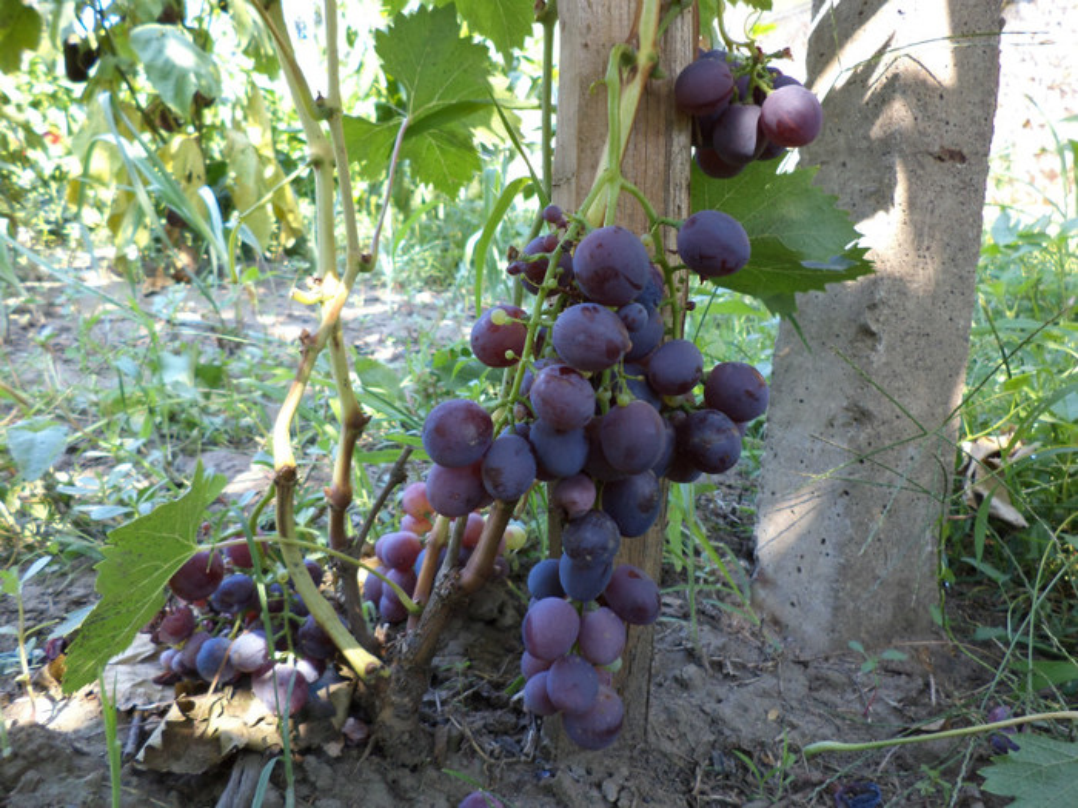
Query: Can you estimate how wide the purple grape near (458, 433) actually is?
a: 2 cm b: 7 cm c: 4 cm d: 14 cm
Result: a
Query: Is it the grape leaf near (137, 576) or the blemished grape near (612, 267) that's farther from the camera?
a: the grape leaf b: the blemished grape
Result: a
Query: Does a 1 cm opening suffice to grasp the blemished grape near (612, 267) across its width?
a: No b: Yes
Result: a
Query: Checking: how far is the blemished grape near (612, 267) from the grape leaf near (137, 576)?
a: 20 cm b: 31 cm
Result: a
